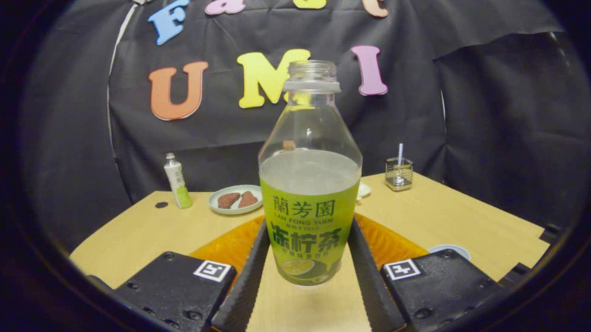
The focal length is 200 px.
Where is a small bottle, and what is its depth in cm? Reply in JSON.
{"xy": [172, 166], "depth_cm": 47.8}
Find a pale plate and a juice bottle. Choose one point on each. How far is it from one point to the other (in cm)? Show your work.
Pale plate: at (234, 210), depth: about 48.7 cm
Juice bottle: at (309, 153), depth: about 9.9 cm
Gap in the image plane: about 30.9 cm
Depth gap = 48.7 - 9.9 = 38.8 cm
Distance = sqrt(gap in the image plane^2 + depth gap^2) = sqrt(30.9^2 + 38.8^2) = 49.6 cm
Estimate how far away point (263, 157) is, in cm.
10.8
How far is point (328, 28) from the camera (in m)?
0.821
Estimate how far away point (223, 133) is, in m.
0.760
